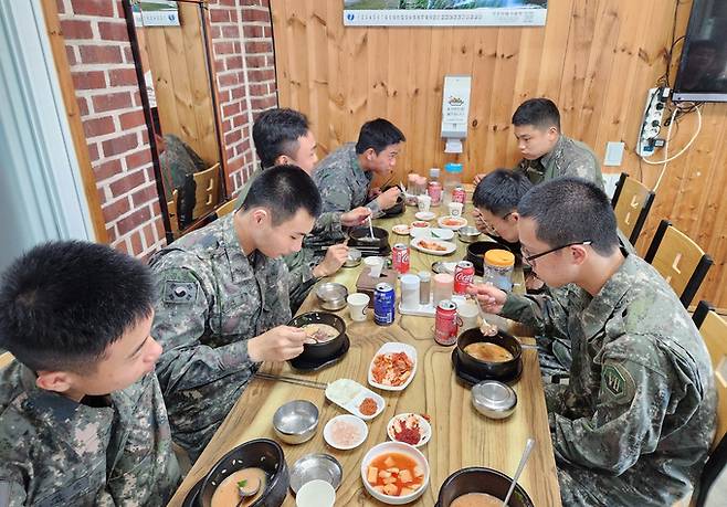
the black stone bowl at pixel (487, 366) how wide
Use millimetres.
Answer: Best guess: 148 millimetres.
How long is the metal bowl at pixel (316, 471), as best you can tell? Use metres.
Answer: Best guess, 0.098 metres.
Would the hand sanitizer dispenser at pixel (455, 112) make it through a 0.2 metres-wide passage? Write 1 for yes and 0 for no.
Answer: 1
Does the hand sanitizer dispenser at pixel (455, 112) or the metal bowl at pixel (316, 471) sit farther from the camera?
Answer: The hand sanitizer dispenser sits farther back.
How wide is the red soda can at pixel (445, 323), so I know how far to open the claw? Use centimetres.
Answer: My estimate is 5.6 centimetres.
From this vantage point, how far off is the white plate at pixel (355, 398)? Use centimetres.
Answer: The camera is 125.1 centimetres from the white plate at pixel (355, 398).
